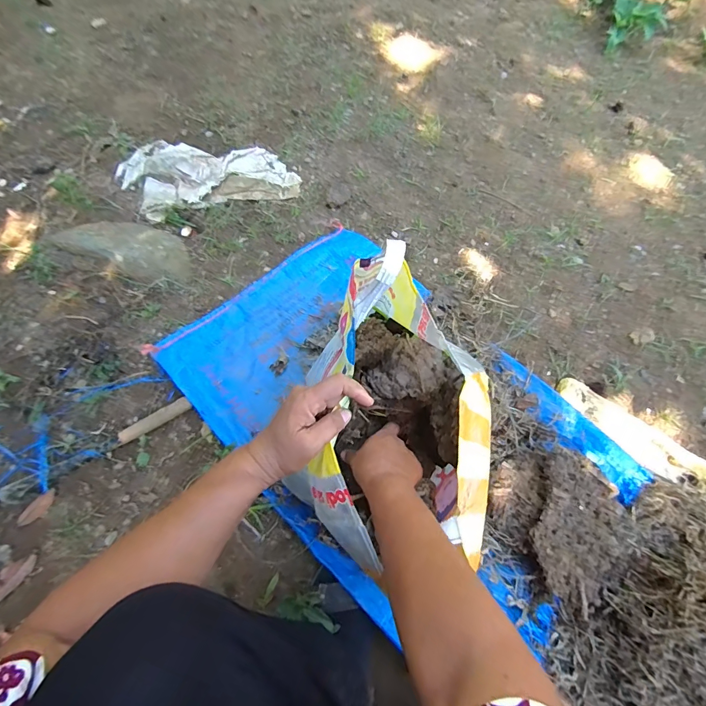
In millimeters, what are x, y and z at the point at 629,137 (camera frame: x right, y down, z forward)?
(747, -582, 1032)

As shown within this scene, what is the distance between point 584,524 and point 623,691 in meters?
0.194

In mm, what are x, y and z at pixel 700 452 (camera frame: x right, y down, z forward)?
(593, 168, 670)

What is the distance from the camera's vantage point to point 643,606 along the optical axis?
514 mm

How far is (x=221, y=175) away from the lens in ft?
3.032

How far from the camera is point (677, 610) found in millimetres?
490

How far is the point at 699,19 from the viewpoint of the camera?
1.311 metres

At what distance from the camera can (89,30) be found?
124.3cm

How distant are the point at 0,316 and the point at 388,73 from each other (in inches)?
44.70

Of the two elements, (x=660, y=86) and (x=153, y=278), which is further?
(x=660, y=86)

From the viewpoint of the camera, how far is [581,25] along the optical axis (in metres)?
1.337

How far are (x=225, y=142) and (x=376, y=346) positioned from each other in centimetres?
80.8

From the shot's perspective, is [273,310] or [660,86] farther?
[660,86]

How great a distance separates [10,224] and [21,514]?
2.110 ft

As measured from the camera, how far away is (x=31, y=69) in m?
1.131

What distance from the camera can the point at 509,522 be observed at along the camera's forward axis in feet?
1.926

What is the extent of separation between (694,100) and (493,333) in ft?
3.689

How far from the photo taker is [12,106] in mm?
1097

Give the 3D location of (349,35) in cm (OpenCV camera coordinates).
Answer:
(-0.8, -98.5, 119.9)

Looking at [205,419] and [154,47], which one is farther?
[154,47]

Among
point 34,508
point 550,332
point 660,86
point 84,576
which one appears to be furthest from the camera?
point 660,86

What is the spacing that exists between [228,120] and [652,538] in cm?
126.8

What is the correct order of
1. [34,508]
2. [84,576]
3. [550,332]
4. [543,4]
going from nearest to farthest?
[84,576] → [34,508] → [550,332] → [543,4]
